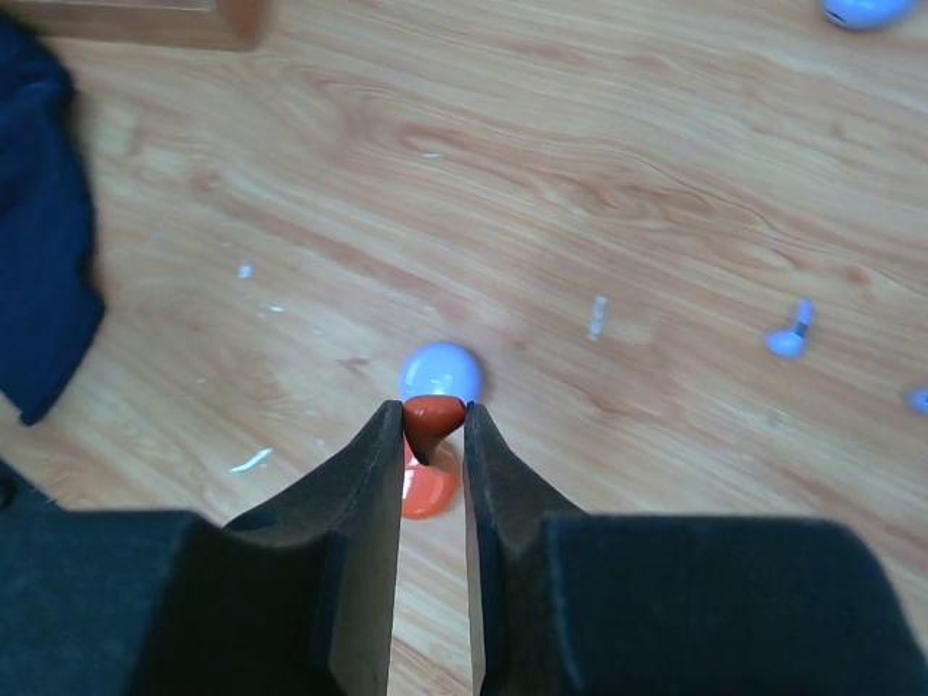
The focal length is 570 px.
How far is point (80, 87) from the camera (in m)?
0.491
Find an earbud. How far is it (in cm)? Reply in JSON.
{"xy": [785, 341], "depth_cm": 29.2}
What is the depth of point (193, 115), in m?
0.448
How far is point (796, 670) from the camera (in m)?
0.029
